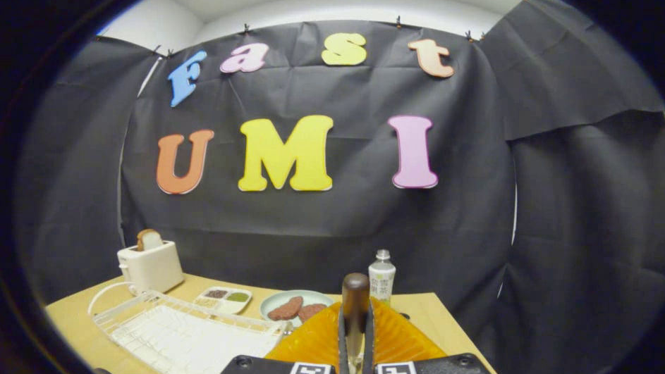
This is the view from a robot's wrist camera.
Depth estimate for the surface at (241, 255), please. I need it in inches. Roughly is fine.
31
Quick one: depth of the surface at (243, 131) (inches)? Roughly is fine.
33
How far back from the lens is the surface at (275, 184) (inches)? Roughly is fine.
32
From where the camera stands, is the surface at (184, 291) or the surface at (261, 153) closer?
surface at (184, 291)
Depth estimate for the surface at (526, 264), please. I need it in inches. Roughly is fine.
21
